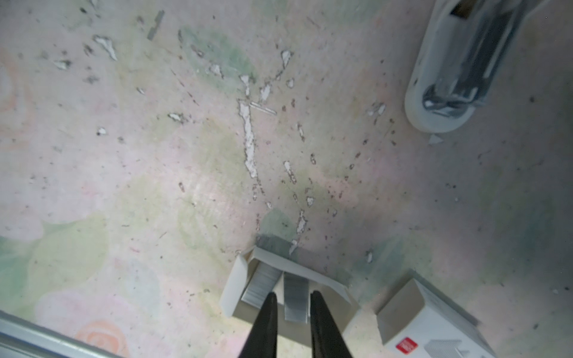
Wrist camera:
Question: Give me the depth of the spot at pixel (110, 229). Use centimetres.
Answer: about 10.4 cm

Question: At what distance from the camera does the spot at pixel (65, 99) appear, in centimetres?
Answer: about 9.0 cm

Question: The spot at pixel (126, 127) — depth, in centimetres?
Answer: about 9.3 cm

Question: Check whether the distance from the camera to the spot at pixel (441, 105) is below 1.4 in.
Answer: no

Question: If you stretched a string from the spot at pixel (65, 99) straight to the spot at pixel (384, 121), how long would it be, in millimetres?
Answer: about 144 mm

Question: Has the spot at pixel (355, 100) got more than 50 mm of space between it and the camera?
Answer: yes

